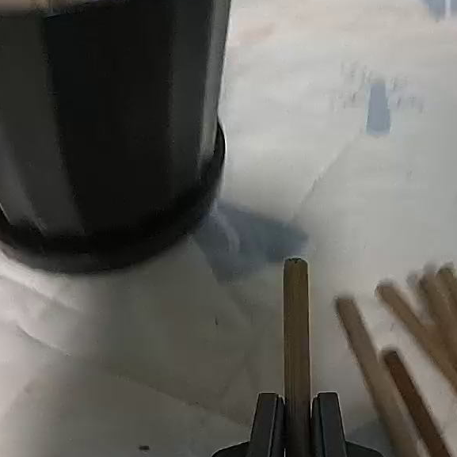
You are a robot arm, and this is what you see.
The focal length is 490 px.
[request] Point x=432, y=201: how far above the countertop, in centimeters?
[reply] 0.0 cm.
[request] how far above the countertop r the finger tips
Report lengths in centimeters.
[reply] 3.3 cm.
